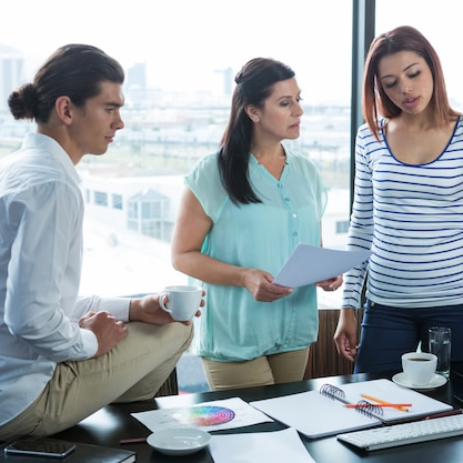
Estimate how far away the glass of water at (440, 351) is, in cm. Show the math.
Edge pixels: (439, 326), (439, 374)
Physical span parallel to the image plane: about 11.4 cm
Apparent span = 374 - 326 = 48 px
Focal length: about 790 px
Distance = focal length * physical span / apparent span = 790 * 11.4 / 48 = 187.6 cm
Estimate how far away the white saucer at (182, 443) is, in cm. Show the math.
Edge pixels: (146, 441), (210, 441)
Physical span parallel to the image plane: about 11.5 cm
Apparent span = 210 - 146 = 64 px
Distance = focal length * physical span / apparent span = 790 * 11.5 / 64 = 142.0 cm
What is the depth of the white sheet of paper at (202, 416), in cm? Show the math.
Edge pixels: (132, 413), (272, 420)
Physical span parallel to the image plane: about 28.4 cm
Apparent span = sqrt((272 - 132)^2 + (420 - 413)^2) = 140 px
Distance = focal length * physical span / apparent span = 790 * 28.4 / 140 = 160.3 cm
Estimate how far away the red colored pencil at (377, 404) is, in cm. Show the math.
Edge pixels: (344, 405), (412, 405)
Physical span parallel to the image plane: about 14.4 cm
Apparent span = 412 - 344 = 68 px
Distance = focal length * physical span / apparent span = 790 * 14.4 / 68 = 167.3 cm
